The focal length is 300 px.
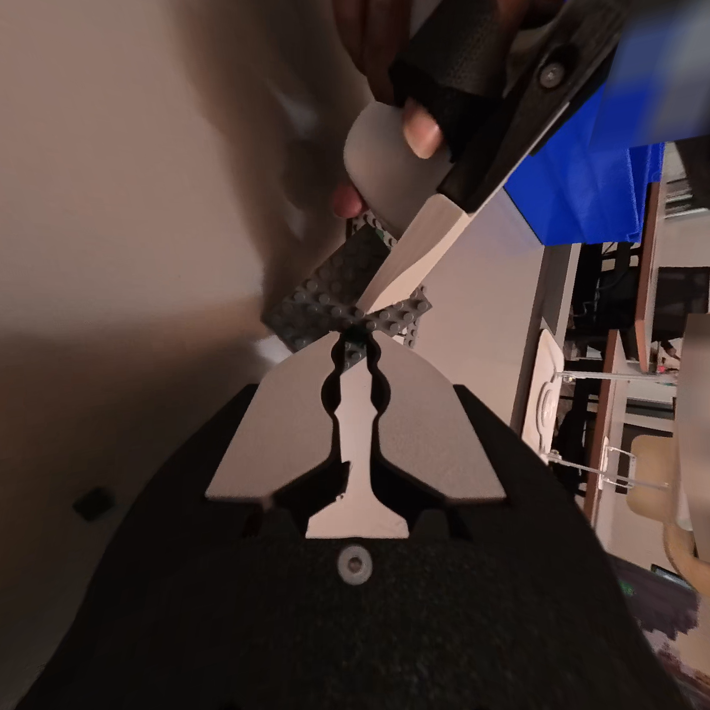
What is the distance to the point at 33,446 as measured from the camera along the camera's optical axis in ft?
0.307

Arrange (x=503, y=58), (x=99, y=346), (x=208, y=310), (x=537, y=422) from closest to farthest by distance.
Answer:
(x=503, y=58)
(x=99, y=346)
(x=208, y=310)
(x=537, y=422)

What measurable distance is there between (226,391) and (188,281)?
49mm

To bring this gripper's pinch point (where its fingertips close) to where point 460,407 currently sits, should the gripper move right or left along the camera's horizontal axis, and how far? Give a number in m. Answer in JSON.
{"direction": "right", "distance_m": 0.030}

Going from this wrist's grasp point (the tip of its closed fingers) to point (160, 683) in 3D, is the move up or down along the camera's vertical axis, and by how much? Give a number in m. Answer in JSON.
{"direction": "down", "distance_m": 0.051}

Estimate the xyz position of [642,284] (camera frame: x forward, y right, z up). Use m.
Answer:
(1.371, 1.325, 0.326)

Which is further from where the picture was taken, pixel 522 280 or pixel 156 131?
pixel 522 280

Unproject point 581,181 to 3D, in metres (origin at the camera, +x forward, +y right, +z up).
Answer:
(0.282, 0.214, 0.164)

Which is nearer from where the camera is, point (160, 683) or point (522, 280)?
point (160, 683)

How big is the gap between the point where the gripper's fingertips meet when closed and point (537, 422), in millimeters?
431

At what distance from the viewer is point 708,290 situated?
1884 mm

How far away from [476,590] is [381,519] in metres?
0.190

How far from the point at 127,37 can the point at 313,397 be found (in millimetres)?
140

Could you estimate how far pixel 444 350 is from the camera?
262 millimetres

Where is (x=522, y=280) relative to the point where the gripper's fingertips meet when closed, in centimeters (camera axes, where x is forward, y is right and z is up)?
(24.0, 21.6, 8.8)

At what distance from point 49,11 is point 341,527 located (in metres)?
0.251

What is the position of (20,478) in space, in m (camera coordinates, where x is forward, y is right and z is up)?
(0.092, -0.104, -0.038)

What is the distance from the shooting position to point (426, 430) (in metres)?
0.079

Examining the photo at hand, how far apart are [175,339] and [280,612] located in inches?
4.18

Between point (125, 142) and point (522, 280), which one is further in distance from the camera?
point (522, 280)

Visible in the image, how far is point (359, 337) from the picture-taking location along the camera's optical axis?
0.460 ft

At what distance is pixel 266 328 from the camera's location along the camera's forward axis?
0.146 m

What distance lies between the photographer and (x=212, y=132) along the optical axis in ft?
0.404

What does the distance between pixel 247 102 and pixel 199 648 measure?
17.9 cm

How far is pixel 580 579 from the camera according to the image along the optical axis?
2.02 inches

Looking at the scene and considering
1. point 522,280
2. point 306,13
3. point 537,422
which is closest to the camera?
point 306,13

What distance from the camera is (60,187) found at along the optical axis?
94 millimetres
